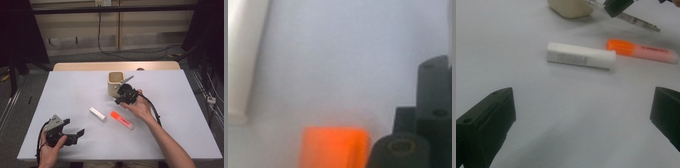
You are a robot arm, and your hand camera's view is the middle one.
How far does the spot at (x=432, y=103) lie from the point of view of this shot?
7.7 centimetres.

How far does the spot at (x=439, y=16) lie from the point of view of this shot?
15.5 centimetres.

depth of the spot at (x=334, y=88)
15.9 centimetres.

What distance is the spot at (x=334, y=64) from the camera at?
16.2 centimetres.

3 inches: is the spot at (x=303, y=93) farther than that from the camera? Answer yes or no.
Yes.

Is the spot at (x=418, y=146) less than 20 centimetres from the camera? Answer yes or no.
Yes.

